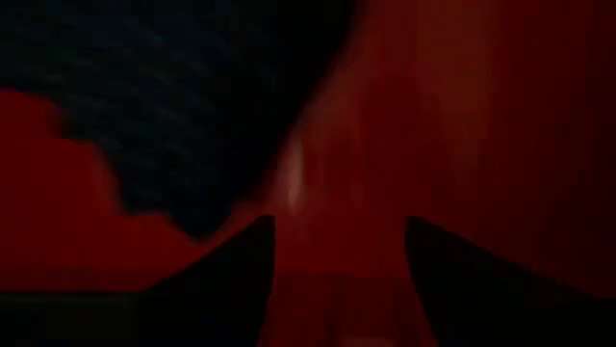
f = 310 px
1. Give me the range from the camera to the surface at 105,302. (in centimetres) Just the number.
3.5
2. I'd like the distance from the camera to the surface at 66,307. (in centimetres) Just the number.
3.5
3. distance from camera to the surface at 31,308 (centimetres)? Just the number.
3.5
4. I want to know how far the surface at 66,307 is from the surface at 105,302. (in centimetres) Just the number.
0.4
